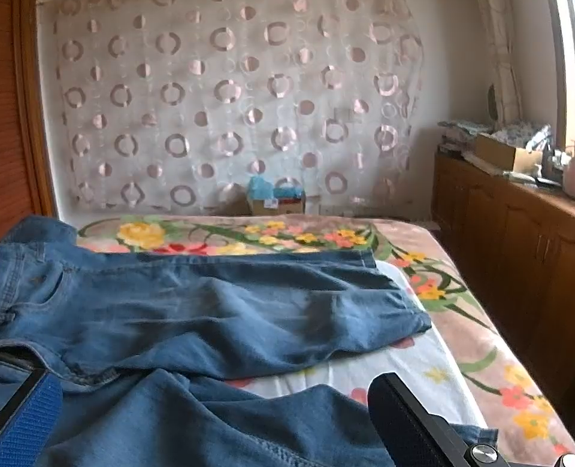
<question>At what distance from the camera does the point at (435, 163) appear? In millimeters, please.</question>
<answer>2197 mm</answer>
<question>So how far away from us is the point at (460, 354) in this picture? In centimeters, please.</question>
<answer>74.3 cm</answer>
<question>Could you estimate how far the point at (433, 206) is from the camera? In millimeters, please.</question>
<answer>2258 mm</answer>
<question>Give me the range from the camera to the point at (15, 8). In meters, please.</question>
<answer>0.930 m</answer>
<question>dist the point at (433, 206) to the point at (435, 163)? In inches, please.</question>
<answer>10.6 in</answer>
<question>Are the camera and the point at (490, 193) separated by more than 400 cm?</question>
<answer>no</answer>
